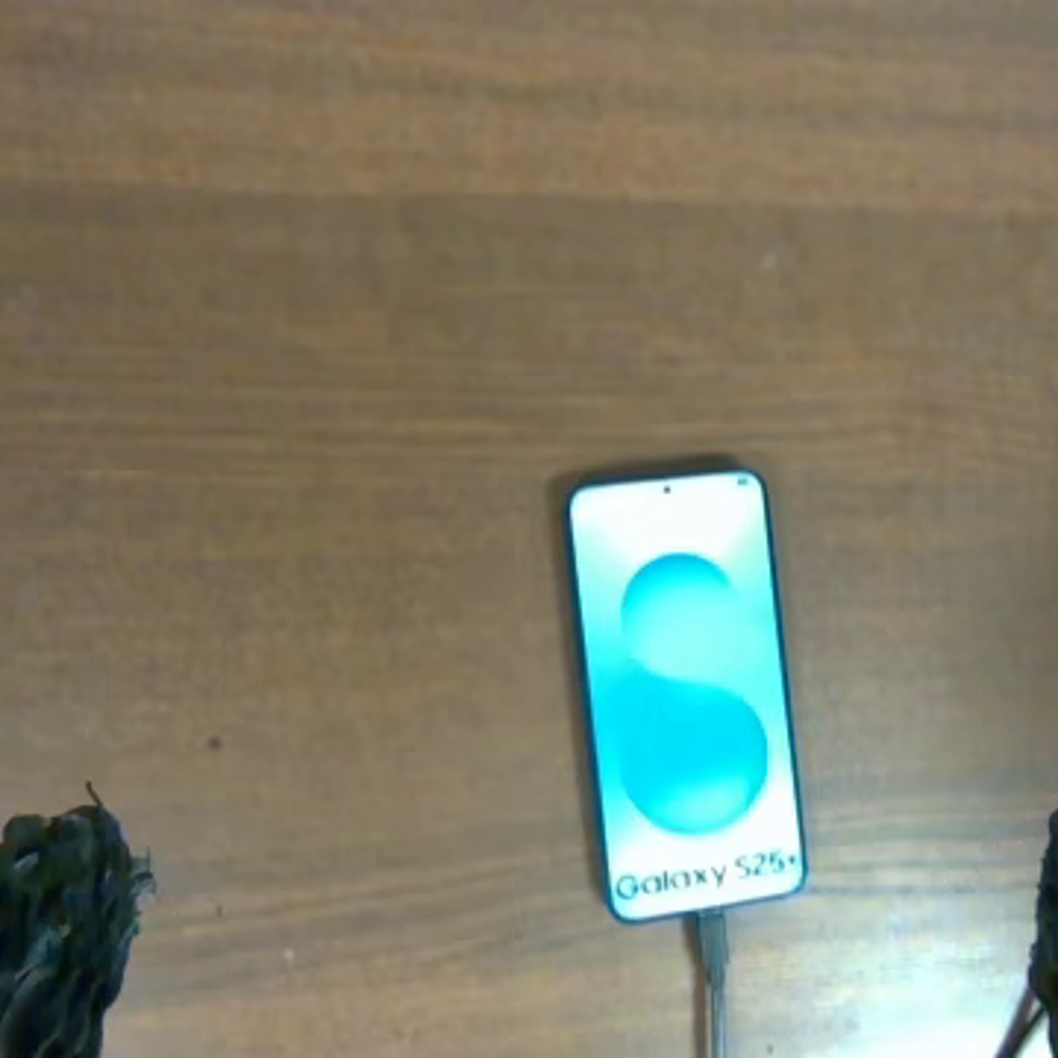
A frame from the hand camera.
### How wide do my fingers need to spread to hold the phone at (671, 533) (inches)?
2.9 in

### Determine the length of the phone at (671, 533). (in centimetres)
15.7 cm

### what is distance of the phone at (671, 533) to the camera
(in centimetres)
34.7 cm

